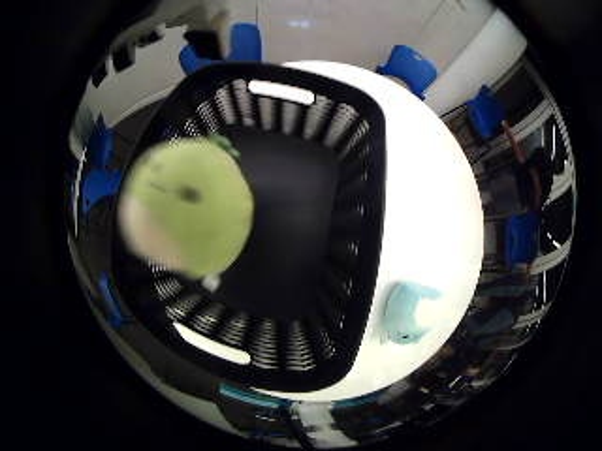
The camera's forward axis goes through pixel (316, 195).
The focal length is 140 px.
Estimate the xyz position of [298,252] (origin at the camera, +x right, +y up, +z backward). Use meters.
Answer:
(-0.034, -0.096, -0.211)

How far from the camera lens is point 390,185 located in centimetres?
28.1

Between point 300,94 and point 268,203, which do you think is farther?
point 300,94

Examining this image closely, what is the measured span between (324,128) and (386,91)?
0.37 meters

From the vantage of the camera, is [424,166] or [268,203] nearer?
[268,203]

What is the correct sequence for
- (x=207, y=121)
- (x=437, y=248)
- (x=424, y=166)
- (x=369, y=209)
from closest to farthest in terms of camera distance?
(x=369, y=209), (x=207, y=121), (x=437, y=248), (x=424, y=166)

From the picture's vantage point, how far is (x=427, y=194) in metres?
0.30

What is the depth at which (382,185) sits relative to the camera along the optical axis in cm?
12.1

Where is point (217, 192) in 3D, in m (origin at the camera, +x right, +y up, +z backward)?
(-0.061, 0.000, -0.072)

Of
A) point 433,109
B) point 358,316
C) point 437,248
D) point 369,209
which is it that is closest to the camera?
point 358,316

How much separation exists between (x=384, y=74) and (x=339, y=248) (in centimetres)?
148.0

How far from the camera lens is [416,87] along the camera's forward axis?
88.0 cm

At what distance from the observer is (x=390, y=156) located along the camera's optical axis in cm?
30.3

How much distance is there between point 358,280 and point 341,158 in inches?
8.25

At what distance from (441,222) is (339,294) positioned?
337 mm

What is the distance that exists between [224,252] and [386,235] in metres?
0.26

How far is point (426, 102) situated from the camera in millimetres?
1358

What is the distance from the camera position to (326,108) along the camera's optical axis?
0.20 meters

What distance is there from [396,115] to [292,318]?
0.55 metres

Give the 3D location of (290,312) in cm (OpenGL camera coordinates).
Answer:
(-4.7, -19.5, -17.9)

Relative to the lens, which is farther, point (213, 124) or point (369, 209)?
point (213, 124)

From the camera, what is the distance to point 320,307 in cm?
15.8

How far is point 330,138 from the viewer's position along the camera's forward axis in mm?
253
